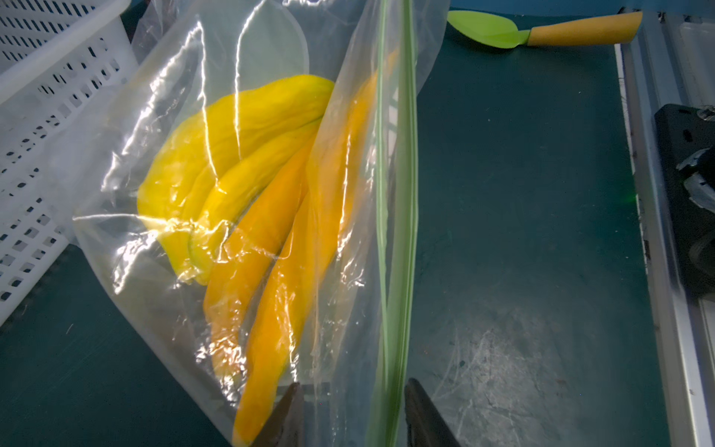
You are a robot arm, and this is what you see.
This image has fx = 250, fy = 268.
The left/right displacement of the white holey plastic basket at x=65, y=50 relative to the tool tip is 18 centimeters left.
Measured along the approach axis, the fingertips are short of the white holey plastic basket by 13 centimeters.
